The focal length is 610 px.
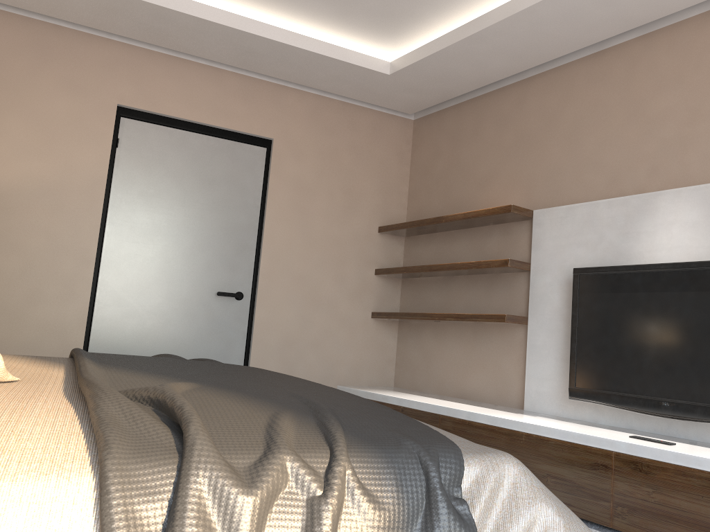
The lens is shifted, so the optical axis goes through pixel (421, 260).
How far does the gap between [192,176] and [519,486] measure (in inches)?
142

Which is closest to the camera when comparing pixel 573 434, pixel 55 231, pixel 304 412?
pixel 304 412

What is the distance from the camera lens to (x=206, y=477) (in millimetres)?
787

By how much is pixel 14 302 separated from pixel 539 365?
3.04m

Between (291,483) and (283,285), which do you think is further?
(283,285)

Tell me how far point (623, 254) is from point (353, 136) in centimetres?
231

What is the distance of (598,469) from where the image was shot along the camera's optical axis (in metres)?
2.69

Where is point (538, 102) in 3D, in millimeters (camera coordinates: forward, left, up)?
(3878, -741, 1004)

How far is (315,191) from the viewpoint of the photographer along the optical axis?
4.44 metres

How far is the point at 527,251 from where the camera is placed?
12.4 ft

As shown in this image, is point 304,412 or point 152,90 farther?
point 152,90

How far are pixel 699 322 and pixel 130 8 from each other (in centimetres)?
344

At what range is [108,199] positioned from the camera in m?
3.81

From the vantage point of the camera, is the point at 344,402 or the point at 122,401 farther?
the point at 344,402

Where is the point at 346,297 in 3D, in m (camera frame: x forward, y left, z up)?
(4.50, 0.56, -0.28)

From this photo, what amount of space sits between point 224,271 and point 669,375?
285 cm

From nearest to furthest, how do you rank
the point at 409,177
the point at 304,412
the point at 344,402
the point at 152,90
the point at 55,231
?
the point at 304,412 < the point at 344,402 < the point at 55,231 < the point at 152,90 < the point at 409,177

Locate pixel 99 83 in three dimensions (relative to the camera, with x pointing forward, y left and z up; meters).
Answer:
(3.80, 2.01, 1.10)

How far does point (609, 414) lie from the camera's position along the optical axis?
3142 millimetres

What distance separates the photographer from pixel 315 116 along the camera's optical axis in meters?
4.49

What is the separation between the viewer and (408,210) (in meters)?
4.79

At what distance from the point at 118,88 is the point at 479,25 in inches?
90.4

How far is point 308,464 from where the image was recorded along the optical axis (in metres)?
0.89
